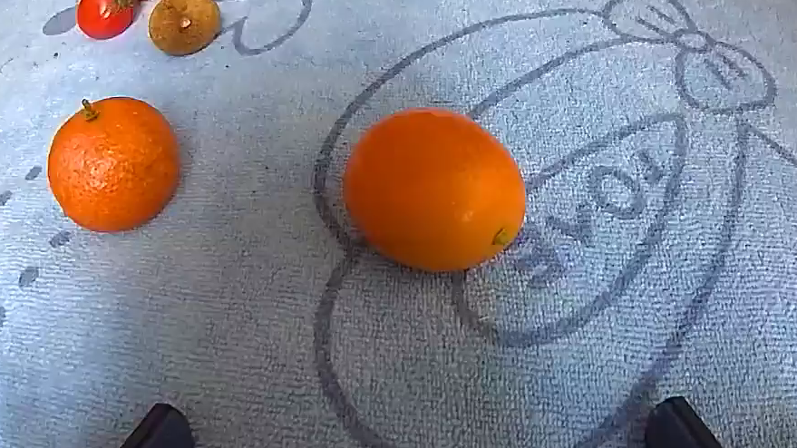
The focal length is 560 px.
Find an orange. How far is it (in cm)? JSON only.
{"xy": [431, 188], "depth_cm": 11.4}
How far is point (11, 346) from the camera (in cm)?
12.1
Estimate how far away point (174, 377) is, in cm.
11.7
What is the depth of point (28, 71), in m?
0.202
